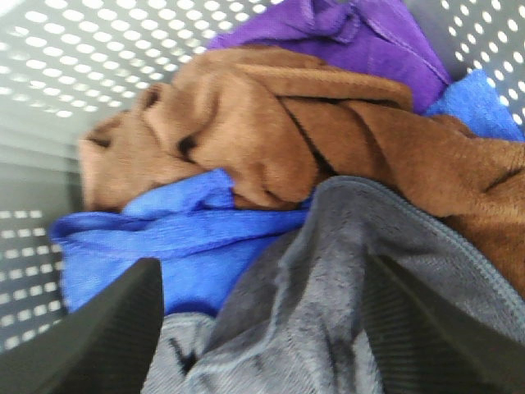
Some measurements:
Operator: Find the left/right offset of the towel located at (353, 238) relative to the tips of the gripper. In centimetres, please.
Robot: right by 4.7 cm
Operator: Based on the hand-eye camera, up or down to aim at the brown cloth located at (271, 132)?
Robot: up
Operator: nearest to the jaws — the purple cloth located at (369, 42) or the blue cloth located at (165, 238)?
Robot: the blue cloth
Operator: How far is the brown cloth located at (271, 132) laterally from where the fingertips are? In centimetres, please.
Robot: right by 0.6 cm
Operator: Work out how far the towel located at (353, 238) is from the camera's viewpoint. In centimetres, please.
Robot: about 20.0 cm
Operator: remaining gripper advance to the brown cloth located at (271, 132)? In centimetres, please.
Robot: about 7.8 cm
